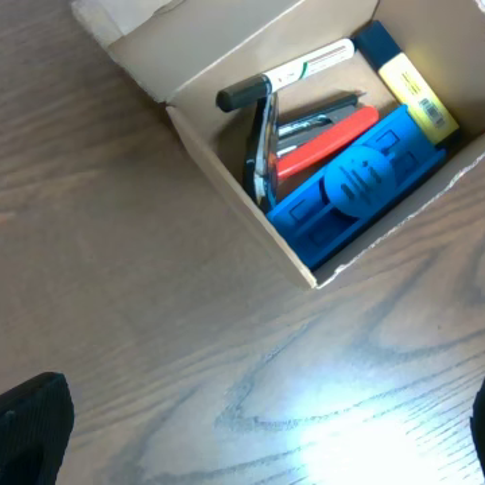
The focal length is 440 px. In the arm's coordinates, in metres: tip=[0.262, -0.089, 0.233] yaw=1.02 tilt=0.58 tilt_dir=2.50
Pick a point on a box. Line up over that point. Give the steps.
Box: pixel (213, 41)
Where the gripper would land: (249, 326)
Error right in the picture ≈ -0.024 m
Error up in the picture ≈ 0.173 m
Picture right, in the arm's axes = (cos(yaw), sin(yaw)) = (cos(1.02), sin(1.02)) = (0.523, 0.852)
Picture up, in the arm's axes = (-sin(yaw), cos(yaw)) = (-0.852, 0.523)
Move = error right × picture right + error up × picture up = -0.024 × (0.523, 0.852) + 0.173 × (-0.852, 0.523) = (-0.160, 0.070) m
Goal = tip + move = (0.262, -0.089) + (-0.160, 0.070) = (0.102, -0.019) m
Distance to move = √((-0.160)² + 0.070²) = 0.175 m
Lined up to begin with (within 0.02 m)? 0.175 ≥ 0.02, so no
